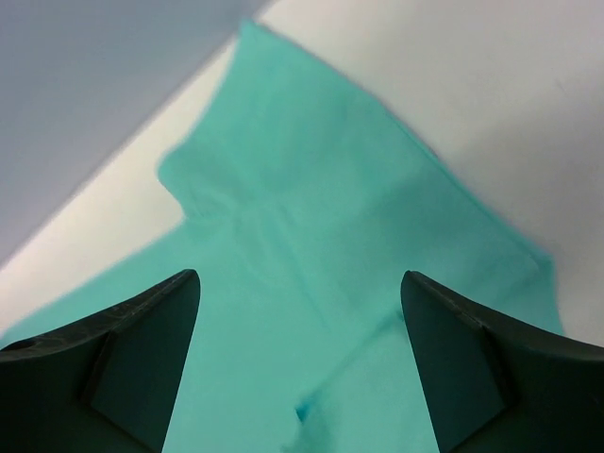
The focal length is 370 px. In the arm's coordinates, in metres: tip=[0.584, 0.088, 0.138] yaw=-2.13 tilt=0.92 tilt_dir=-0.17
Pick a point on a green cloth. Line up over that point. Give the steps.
Green cloth: pixel (313, 198)
Where the gripper would land: (373, 245)
Gap right in the image ~ -0.045 m
Gap up in the image ~ 0.033 m
Image right, in the arm's axes = (cos(yaw), sin(yaw)) = (cos(-2.13), sin(-2.13)) = (-0.531, -0.848)
Image up, in the arm's axes = (-sin(yaw), cos(yaw)) = (0.848, -0.531)
Move = gap right * image right + gap up * image up = -0.045 * (-0.531, -0.848) + 0.033 * (0.848, -0.531) = (0.052, 0.021) m
Goal = tip + move = (0.584, 0.088) + (0.052, 0.021) = (0.636, 0.109) m
Length of the move = sqrt(0.052**2 + 0.021**2) = 0.056 m
Already lined up (within 0.02 m)? 0.056 >= 0.02, so no
